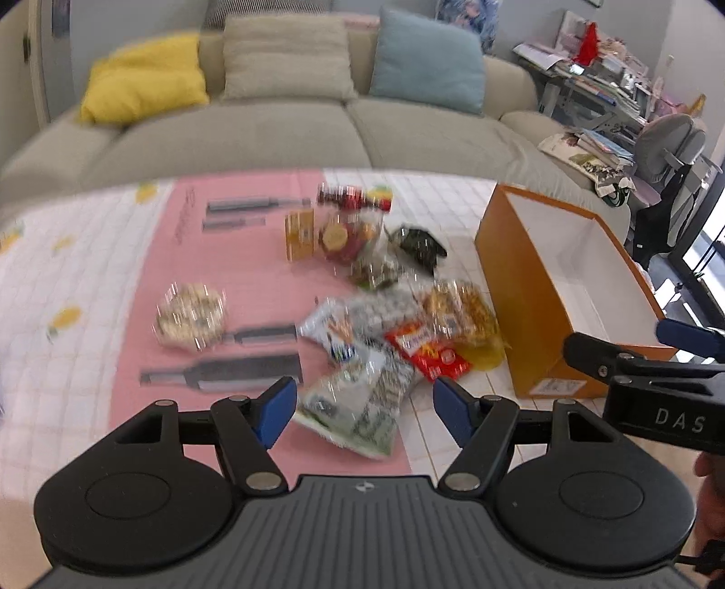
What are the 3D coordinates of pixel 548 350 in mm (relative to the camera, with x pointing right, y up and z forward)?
(186, -47, 302)

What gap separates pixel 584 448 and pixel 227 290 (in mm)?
403

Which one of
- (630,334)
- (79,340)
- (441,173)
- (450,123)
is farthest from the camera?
(450,123)

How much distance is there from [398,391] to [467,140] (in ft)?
2.76

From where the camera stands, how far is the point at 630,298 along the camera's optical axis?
392 mm

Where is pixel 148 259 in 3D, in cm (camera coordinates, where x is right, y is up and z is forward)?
(-30.7, 6.1, 40.8)

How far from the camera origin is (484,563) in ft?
0.12

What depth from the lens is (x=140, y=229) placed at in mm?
447

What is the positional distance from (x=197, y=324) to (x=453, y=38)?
53.32 inches

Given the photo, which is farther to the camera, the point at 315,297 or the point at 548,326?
the point at 315,297

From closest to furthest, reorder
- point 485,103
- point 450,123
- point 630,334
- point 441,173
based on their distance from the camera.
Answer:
point 630,334 → point 441,173 → point 450,123 → point 485,103

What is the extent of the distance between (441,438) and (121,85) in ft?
3.95

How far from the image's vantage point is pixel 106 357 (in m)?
0.30

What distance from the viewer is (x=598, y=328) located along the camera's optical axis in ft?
1.48

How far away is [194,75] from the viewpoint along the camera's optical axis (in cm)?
81.2

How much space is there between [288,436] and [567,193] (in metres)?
1.02

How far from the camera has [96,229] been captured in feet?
1.43

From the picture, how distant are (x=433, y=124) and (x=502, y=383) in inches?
32.91

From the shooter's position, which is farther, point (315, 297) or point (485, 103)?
point (485, 103)

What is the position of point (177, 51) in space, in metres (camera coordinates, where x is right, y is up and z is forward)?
(-0.637, 0.861, 0.781)

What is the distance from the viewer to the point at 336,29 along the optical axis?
918mm

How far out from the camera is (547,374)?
30.3cm
